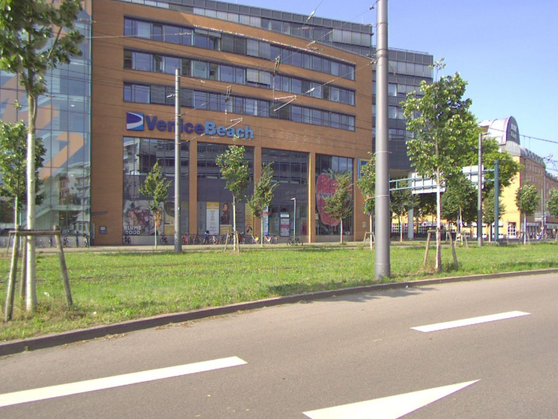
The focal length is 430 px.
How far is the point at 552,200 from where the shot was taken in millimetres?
52784

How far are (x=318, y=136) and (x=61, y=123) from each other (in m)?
29.2

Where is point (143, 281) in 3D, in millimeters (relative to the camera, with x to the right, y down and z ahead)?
(-3168, 1619, 9696)

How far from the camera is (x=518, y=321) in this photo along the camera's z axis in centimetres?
687

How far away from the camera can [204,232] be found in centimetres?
4403

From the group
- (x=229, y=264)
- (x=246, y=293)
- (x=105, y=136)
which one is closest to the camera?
(x=246, y=293)

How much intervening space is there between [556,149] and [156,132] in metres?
33.4

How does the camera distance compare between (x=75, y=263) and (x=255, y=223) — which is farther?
(x=255, y=223)

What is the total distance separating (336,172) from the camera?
183ft

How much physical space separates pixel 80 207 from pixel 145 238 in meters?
7.50

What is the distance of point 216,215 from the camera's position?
1811 inches

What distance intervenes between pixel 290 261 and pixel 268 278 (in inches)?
294

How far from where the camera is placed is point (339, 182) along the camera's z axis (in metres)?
45.5

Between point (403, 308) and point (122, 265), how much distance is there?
10.1 metres

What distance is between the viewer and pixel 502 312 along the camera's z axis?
745 centimetres

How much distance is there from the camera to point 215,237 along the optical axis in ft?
150

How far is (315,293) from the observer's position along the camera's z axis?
28.0 feet

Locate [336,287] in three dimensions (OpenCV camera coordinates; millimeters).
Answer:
(1169, 1544, 9057)

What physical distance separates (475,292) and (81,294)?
7.98m

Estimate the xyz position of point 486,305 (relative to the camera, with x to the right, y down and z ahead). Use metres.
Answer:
(3.68, 1.65, 8.14)

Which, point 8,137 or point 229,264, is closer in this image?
point 229,264

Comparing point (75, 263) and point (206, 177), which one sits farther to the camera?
point (206, 177)

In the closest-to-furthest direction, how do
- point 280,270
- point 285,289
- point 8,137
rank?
point 285,289 < point 280,270 < point 8,137
